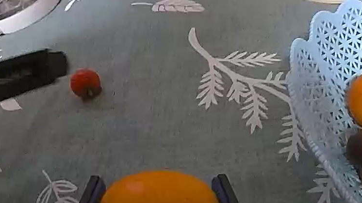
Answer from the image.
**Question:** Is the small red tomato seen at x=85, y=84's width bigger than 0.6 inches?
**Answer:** yes

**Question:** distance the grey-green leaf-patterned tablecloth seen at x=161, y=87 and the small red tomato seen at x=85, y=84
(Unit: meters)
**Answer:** 0.067 meters

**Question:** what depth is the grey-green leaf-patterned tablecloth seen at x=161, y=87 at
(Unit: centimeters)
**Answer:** 24.7 centimeters

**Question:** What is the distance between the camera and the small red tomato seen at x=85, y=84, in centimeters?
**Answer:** 25.5 centimeters

